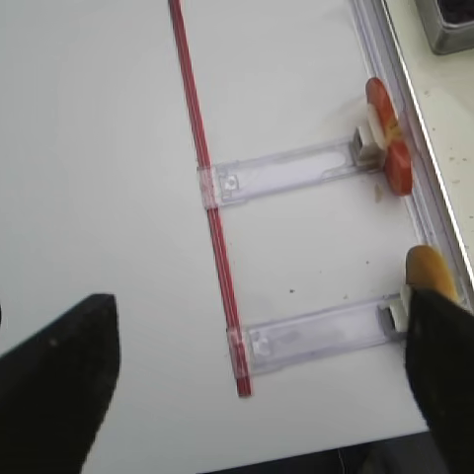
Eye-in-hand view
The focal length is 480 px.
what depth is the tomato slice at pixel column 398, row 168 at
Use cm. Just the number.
35.1

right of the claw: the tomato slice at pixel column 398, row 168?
yep

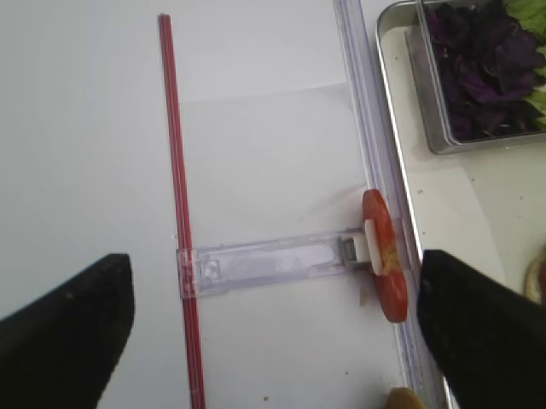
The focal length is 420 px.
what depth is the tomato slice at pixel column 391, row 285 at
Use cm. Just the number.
28.7

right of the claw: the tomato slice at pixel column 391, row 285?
yep

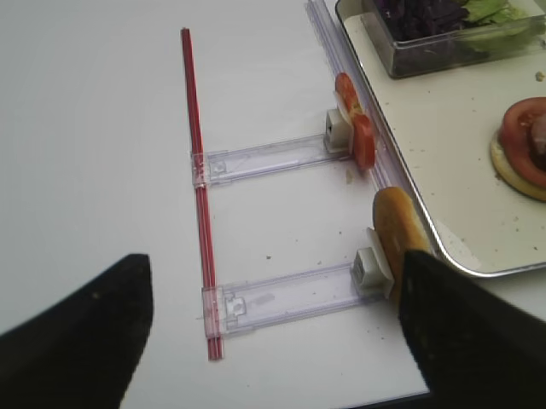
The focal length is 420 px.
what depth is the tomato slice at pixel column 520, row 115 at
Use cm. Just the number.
37.6

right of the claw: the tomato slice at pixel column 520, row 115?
yep

